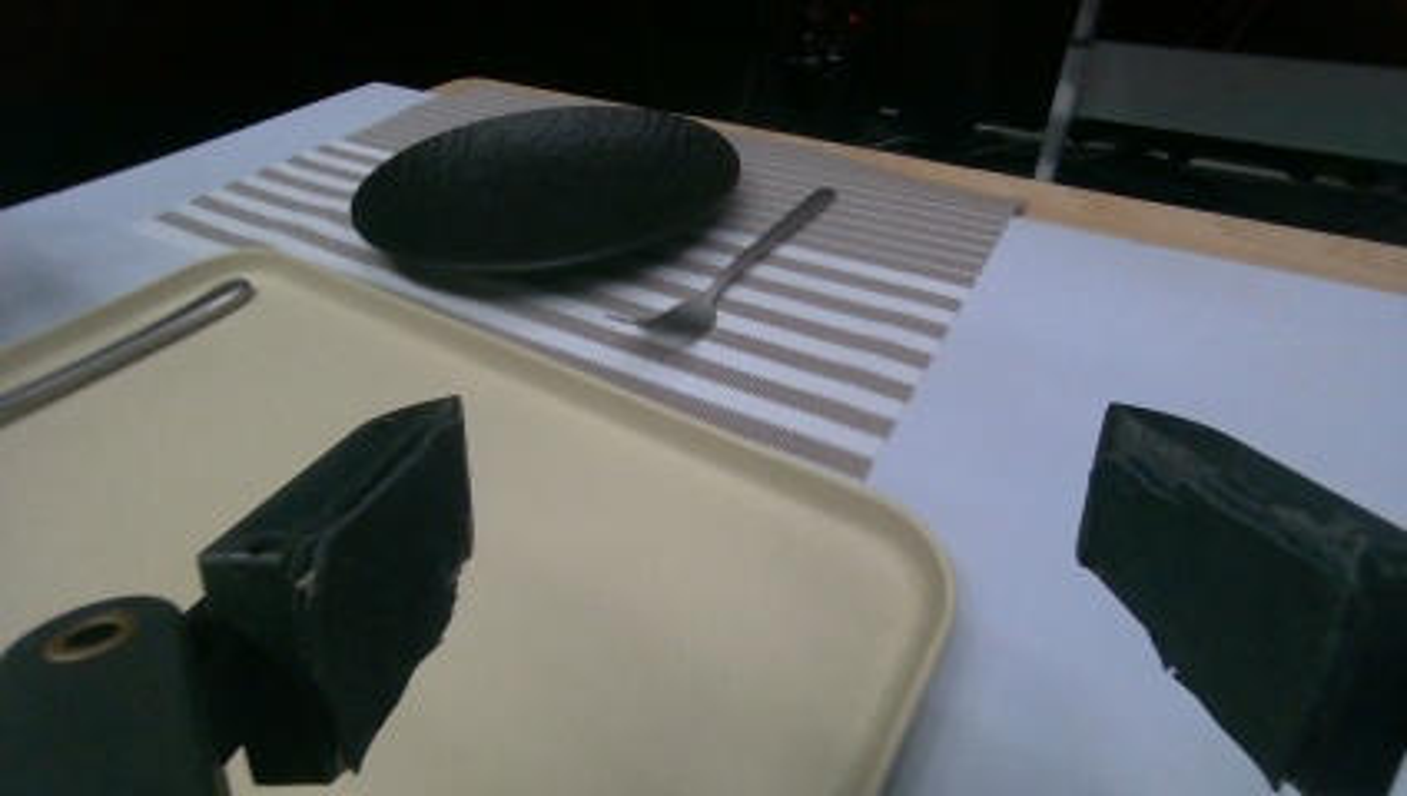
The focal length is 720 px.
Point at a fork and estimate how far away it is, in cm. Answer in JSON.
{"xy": [685, 323], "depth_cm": 31.4}
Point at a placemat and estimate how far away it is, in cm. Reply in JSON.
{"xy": [798, 376], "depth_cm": 28.7}
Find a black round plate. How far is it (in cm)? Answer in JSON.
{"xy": [549, 190], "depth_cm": 41.1}
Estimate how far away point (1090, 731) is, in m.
0.177
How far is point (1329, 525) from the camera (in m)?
0.063
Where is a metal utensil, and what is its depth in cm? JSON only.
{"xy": [227, 296], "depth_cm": 33.7}
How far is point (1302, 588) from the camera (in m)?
0.063
